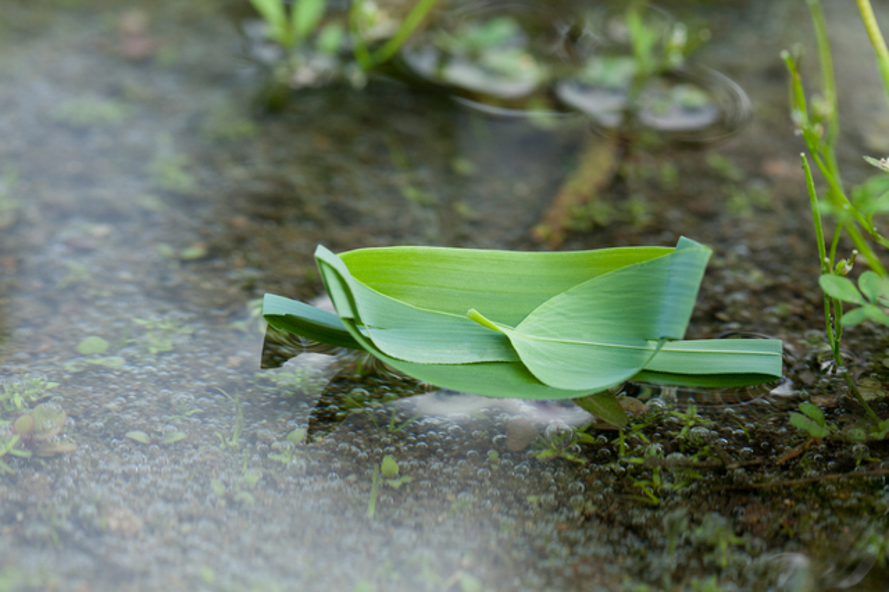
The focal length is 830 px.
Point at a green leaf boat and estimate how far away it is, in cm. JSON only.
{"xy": [529, 321], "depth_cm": 20.1}
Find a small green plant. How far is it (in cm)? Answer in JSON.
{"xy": [385, 478], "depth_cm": 19.7}
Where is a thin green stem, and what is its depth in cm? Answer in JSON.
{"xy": [816, 216], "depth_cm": 19.9}
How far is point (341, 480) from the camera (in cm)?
19.6
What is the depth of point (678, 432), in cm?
20.9
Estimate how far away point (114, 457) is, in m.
0.20
